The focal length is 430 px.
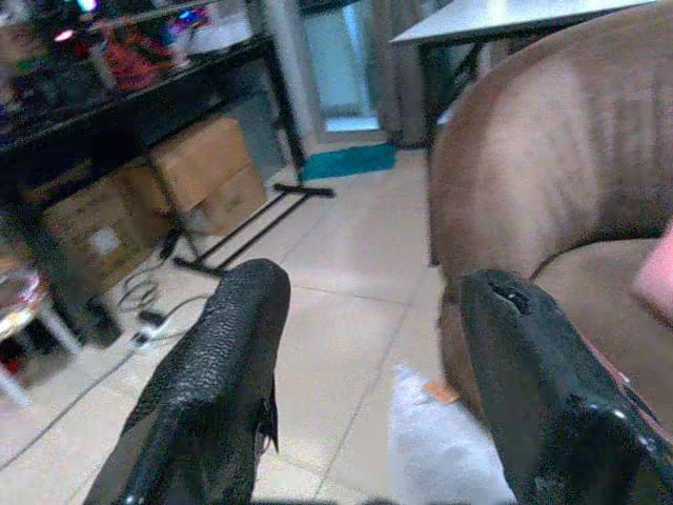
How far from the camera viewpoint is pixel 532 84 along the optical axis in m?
0.711

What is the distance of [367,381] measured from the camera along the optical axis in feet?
3.660

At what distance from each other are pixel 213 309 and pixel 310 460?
1016 mm

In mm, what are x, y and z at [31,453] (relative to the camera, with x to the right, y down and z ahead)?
(-835, 539, 1149)

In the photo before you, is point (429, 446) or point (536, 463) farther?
point (429, 446)

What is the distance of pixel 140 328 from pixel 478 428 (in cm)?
125.2

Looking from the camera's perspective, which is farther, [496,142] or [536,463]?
[496,142]

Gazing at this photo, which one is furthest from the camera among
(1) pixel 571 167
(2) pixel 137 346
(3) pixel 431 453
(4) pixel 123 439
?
(2) pixel 137 346

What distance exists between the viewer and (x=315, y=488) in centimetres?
92.4

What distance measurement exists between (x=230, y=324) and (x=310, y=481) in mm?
1000

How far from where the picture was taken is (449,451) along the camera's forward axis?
1.806 ft

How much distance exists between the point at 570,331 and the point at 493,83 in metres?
0.758

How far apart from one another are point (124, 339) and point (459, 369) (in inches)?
47.59

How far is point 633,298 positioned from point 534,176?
0.774ft

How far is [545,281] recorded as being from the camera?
73.7 cm

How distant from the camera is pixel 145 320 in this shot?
140.3 cm

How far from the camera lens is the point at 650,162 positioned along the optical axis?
702 mm

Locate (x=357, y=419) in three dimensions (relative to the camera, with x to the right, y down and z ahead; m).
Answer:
(0.038, 0.400, 1.036)

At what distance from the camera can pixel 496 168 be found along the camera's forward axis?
663 millimetres

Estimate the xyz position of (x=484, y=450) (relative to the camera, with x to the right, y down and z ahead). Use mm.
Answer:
(182, 252, 546)

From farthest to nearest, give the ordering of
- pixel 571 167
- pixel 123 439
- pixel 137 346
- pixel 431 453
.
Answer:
pixel 137 346, pixel 571 167, pixel 431 453, pixel 123 439

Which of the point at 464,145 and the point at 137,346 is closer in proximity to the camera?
the point at 464,145

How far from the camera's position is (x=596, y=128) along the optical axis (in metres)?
0.705
